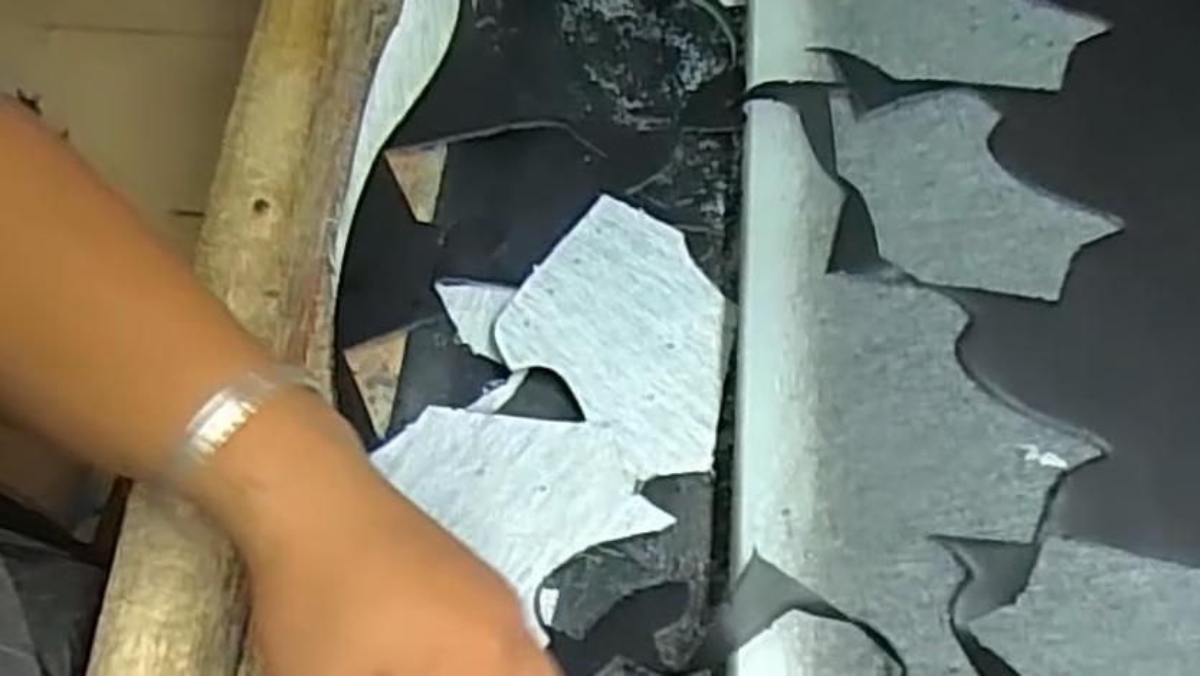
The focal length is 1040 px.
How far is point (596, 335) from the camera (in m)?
0.461
